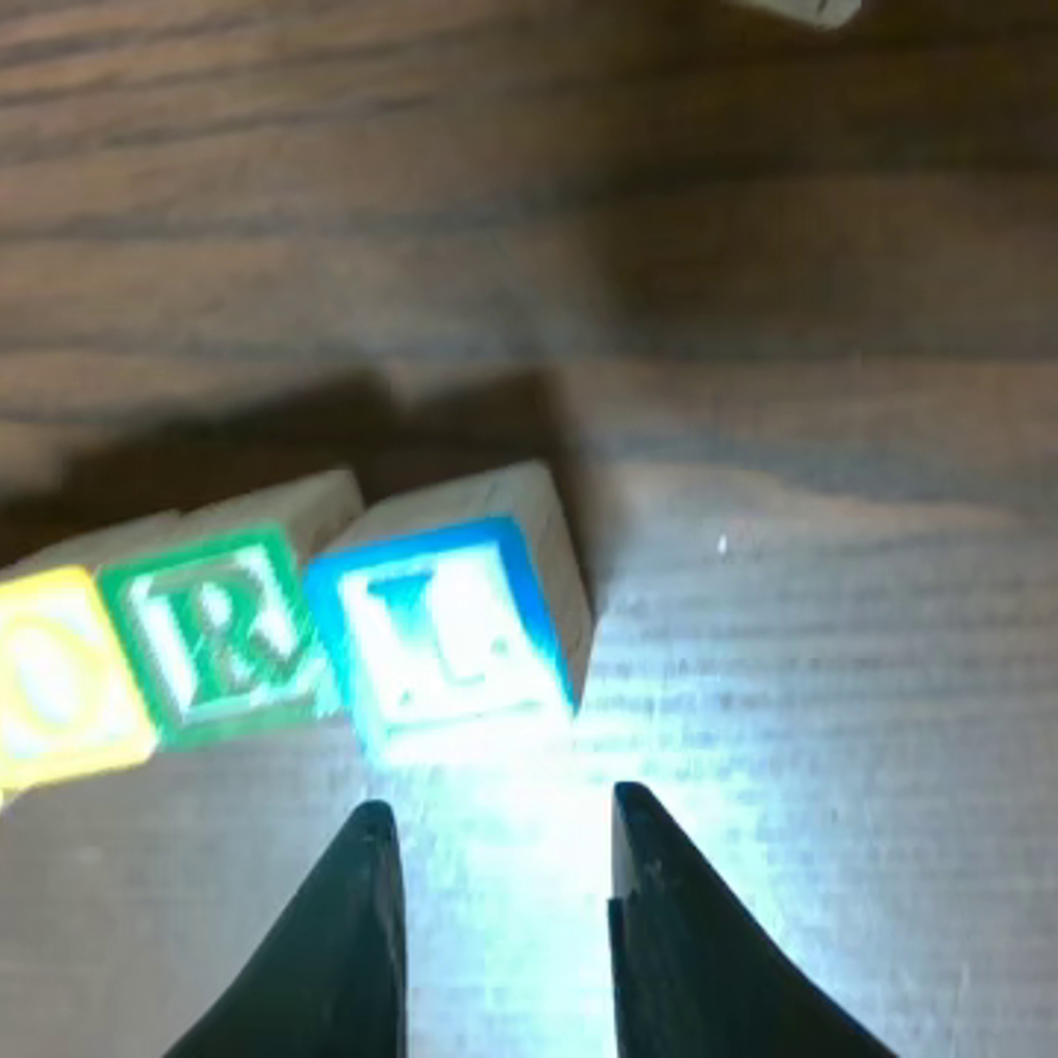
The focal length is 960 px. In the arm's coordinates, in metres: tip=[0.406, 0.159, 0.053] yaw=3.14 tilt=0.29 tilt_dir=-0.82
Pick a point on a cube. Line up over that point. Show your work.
Cube: pixel (448, 601)
Going straight down, the gripper lands at: (524, 737)
Offset right in the image ≈ -0.010 m
Offset up in the image ≈ 0.019 m
Image right, in the arm's axes = (cos(yaw), sin(yaw)) = (cos(3.14), sin(3.14)) = (-1.000, 0.002)
Image up, in the arm's axes = (-sin(yaw), cos(yaw)) = (-0.002, -1.000)
Move = offset right × image right + offset up × image up = -0.010 × (-1.000, 0.002) + 0.019 × (-0.002, -1.000) = (0.010, -0.019) m
New position = tip + move = (0.406, 0.159) + (0.010, -0.019) = (0.416, 0.140) m
Length of the move = √(0.010² + (-0.019)²) = 0.021 m
Lined up before the move (within 0.02 m)? 0.021 ≥ 0.02, so no
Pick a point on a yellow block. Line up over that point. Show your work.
Yellow block: pixel (24, 633)
Going straight down, the gripper lands at: (524, 737)
Offset right in the image ≈ -0.072 m
Offset up in the image ≈ 0.010 m
Image right, in the arm's axes = (cos(yaw), sin(yaw)) = (cos(3.14), sin(3.14)) = (-1.000, 0.002)
Image up, in the arm's axes = (-sin(yaw), cos(yaw)) = (-0.002, -1.000)
Move = offset right × image right + offset up × image up = -0.072 × (-1.000, 0.002) + 0.010 × (-0.002, -1.000) = (0.072, -0.010) m
New position = tip + move = (0.406, 0.159) + (0.072, -0.010) = (0.478, 0.149) m
Length of the move = √(0.072² + (-0.010)²) = 0.073 m
Lined up before the move (within 0.02 m)? 0.073 ≥ 0.02, so no
